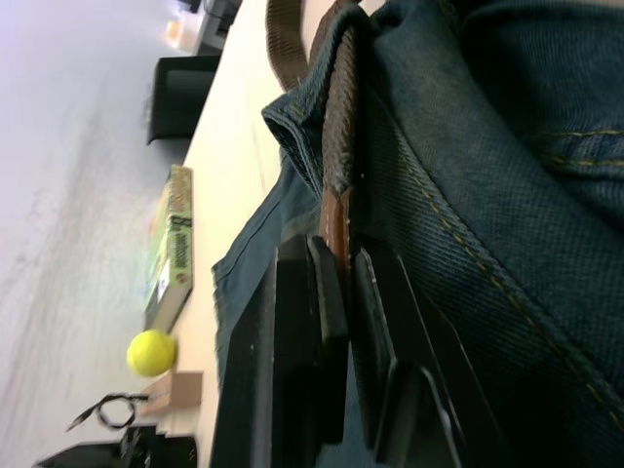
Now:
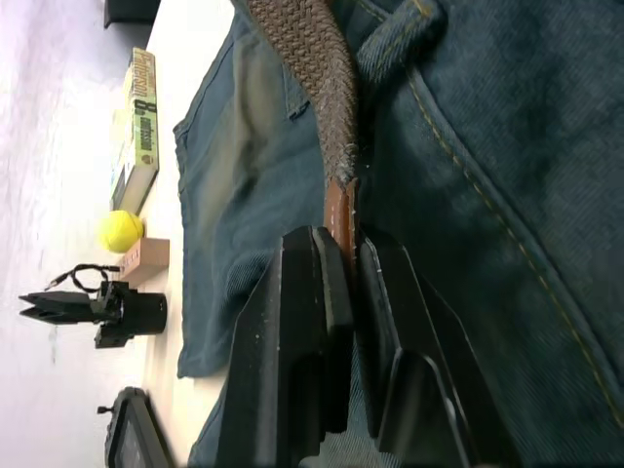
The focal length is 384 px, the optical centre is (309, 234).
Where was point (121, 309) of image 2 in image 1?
[146, 460]
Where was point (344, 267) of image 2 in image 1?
on the gripper
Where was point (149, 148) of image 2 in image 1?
[183, 266]
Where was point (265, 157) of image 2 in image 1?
hidden
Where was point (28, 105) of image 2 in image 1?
[72, 222]
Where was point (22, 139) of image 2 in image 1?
[63, 256]
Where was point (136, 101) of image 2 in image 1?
[173, 218]
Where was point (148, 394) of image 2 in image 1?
out of view
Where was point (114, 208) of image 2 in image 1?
[147, 324]
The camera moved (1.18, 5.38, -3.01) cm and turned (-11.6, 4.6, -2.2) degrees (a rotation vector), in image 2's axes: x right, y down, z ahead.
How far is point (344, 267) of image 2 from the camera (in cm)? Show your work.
In image 1: it moves with the camera, so can't triangulate
Estimated depth ≈ 7.6 cm
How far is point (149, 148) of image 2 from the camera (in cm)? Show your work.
In image 1: (183, 266)
Lens distortion: small
With the camera's turn undone = (183, 266) rotated by (11.6, -4.6, 2.2) degrees = (147, 182)
Parallax in y = 182 − 148 = 34 px
Pixels from centre = 182 − 234 = -52 px
Depth = (focal length × move down − pixels from centre × move ahead) / parallax = (384 × 5.38 − (-52) × (-3.01)) / 34 = (2065.92 − 156.52) / 34 = 1909.4 / 34 = 56.2 cm
